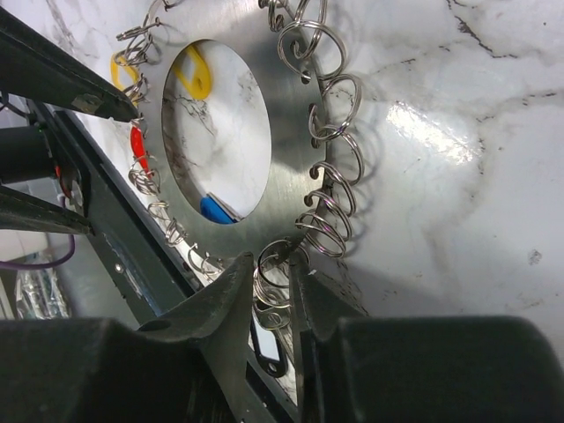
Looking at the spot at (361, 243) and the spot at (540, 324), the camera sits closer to the spot at (540, 324).
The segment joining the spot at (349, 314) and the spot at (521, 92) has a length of 6.7 cm.
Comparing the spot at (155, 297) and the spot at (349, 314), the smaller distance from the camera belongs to the spot at (349, 314).
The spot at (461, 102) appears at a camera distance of 9.2 cm.
